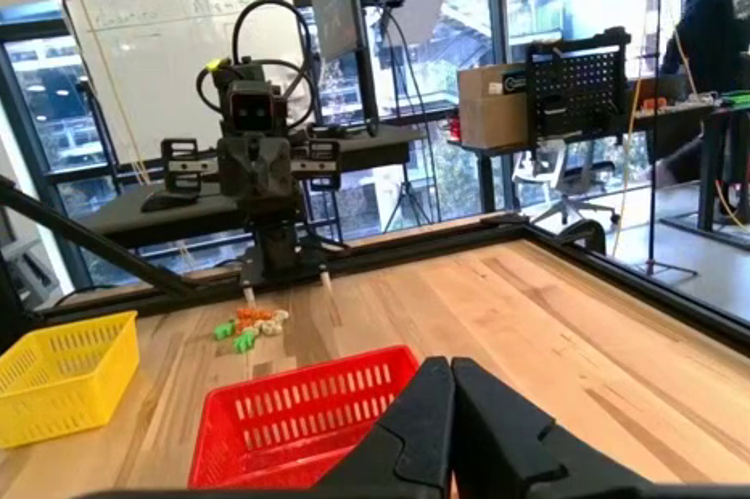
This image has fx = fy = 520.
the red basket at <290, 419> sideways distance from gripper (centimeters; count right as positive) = -9.8
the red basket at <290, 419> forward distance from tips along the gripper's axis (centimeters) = 23.9
